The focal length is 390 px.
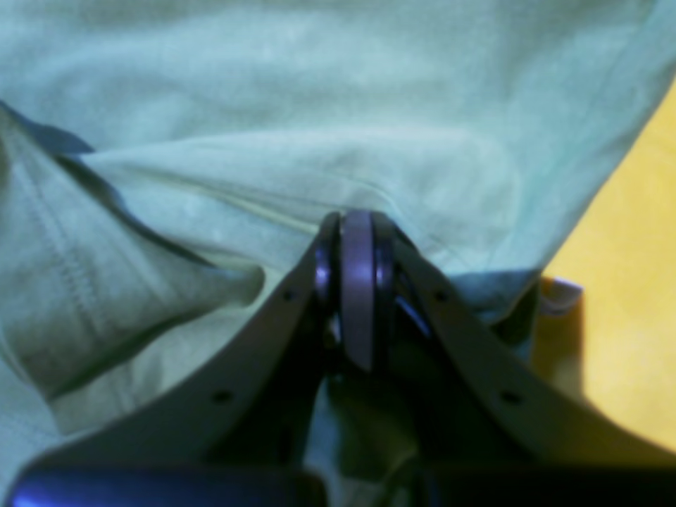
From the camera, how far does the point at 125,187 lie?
0.13 m

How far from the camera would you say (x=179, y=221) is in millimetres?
127

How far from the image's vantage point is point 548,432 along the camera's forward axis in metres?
0.05

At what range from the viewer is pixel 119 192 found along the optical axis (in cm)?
13.3

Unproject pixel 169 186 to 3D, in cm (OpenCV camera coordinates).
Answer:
(-5.5, -2.2, 13.0)

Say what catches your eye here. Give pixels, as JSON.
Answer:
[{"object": "shirt", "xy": [261, 106]}]

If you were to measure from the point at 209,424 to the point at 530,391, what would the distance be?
0.05 meters

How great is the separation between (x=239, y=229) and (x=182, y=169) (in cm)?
2.7

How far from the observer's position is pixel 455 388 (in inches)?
2.55

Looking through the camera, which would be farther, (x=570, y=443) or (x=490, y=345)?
(x=490, y=345)

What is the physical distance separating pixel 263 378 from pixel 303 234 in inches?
2.61

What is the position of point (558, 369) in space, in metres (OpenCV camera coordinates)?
(0.068, 0.036, 0.114)

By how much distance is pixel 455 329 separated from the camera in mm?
73

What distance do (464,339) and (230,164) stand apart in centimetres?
9.1

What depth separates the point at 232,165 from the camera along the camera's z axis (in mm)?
125

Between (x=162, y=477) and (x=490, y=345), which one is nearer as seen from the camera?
(x=162, y=477)

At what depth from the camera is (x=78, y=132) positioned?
0.14 meters
